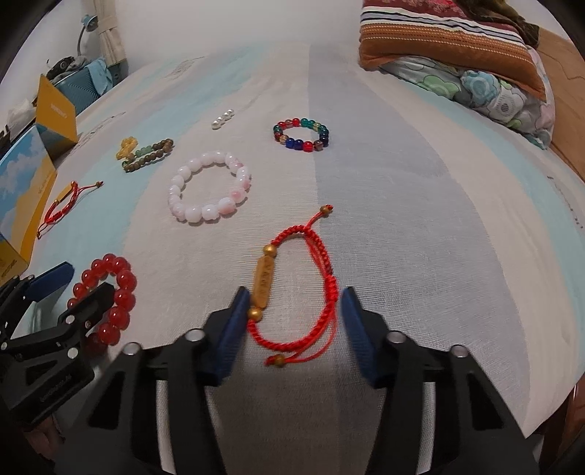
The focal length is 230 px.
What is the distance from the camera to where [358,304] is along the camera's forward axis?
10.0 centimetres

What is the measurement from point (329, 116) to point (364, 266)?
0.221m

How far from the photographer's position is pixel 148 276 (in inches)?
4.65

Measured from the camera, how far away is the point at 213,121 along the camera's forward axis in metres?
0.249

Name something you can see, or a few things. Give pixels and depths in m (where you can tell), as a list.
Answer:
- bed [420,226]: 0.146 m
- red cord bracelet [293,281]

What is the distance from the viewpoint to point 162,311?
0.106 metres

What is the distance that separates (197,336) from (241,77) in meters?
0.603

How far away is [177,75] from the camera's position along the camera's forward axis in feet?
1.947

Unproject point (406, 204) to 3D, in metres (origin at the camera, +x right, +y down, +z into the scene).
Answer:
(0.083, -0.026, 0.159)

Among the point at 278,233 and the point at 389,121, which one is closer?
the point at 278,233

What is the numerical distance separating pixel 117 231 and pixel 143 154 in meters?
0.122

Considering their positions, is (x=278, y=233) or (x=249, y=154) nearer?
(x=278, y=233)

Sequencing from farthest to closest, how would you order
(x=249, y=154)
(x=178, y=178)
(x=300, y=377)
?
1. (x=249, y=154)
2. (x=178, y=178)
3. (x=300, y=377)

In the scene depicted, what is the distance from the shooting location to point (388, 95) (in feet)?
1.245

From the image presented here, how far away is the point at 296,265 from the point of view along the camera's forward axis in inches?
4.96

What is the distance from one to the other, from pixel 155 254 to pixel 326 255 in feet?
0.363

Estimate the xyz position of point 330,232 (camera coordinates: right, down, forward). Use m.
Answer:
(0.020, -0.003, 0.141)

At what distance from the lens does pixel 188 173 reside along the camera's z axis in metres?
0.165
